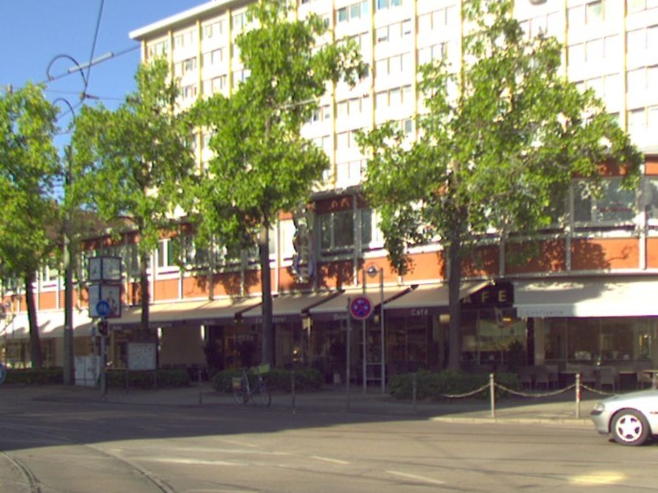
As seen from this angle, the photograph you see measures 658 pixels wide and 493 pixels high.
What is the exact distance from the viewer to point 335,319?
36598 mm

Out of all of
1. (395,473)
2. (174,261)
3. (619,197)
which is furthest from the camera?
(174,261)

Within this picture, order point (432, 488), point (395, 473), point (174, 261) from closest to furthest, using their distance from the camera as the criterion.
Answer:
point (432, 488), point (395, 473), point (174, 261)

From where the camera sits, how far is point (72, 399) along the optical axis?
4456cm

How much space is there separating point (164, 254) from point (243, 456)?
721 inches

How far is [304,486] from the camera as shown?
14480 millimetres

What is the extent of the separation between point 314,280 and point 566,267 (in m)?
11.3

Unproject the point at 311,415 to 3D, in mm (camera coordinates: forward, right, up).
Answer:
(32489, -680, -6132)

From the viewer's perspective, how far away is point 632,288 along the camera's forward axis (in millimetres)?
29934

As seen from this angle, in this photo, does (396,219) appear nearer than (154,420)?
Yes

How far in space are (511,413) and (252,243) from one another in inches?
527

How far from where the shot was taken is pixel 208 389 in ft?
143

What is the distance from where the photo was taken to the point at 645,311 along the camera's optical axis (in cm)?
2946

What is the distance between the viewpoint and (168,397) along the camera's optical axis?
40.0m

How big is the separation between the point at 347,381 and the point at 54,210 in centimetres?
1884

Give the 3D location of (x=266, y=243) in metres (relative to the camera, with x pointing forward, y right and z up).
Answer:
(33.10, -2.35, 0.06)

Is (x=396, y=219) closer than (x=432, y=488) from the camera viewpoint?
No

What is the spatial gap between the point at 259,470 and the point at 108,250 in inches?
1022

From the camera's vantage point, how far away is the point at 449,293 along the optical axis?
1299 inches

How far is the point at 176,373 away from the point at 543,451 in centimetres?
2857

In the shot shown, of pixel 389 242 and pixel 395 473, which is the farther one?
pixel 389 242

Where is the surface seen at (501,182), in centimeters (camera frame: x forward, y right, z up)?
(2785, 531, 188)

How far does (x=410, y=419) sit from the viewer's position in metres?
26.6
